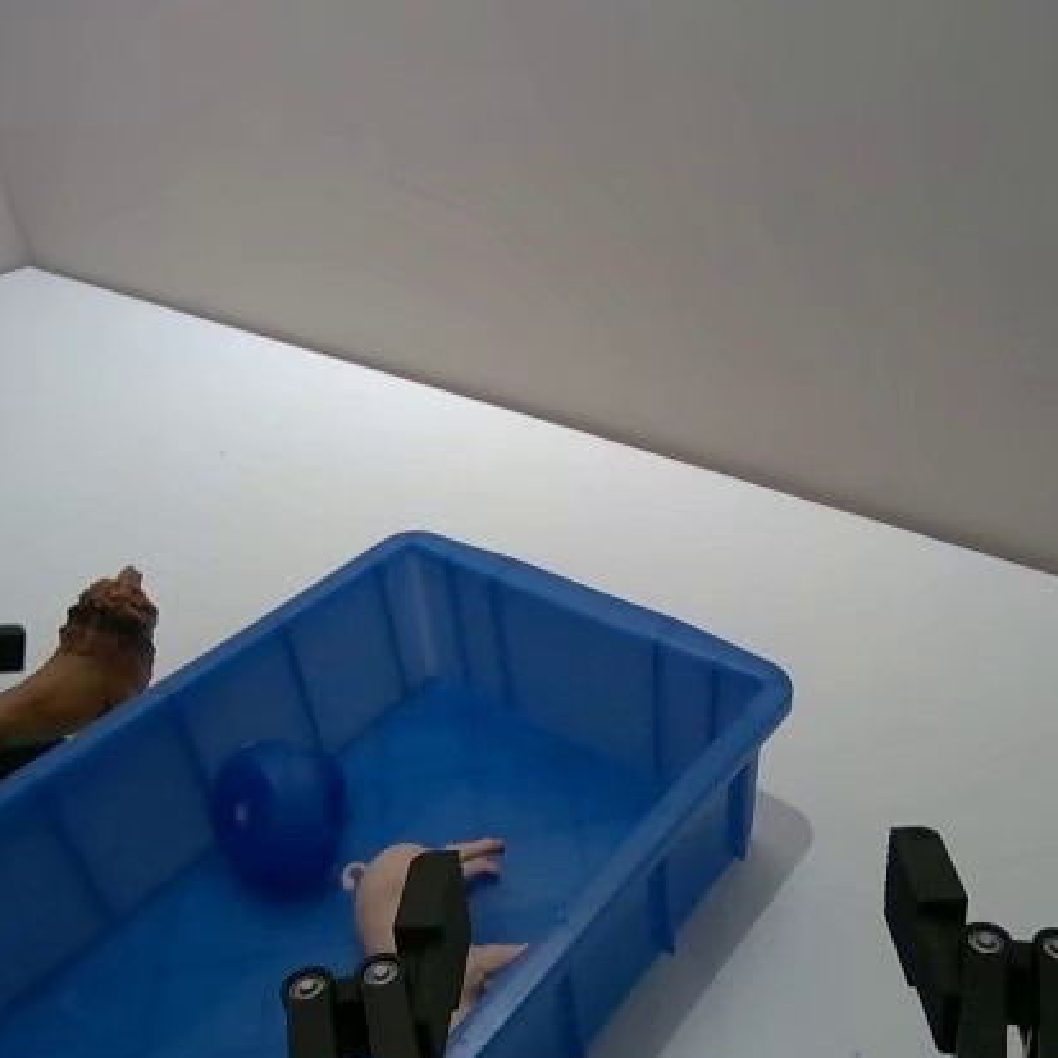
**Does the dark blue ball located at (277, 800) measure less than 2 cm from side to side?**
No.

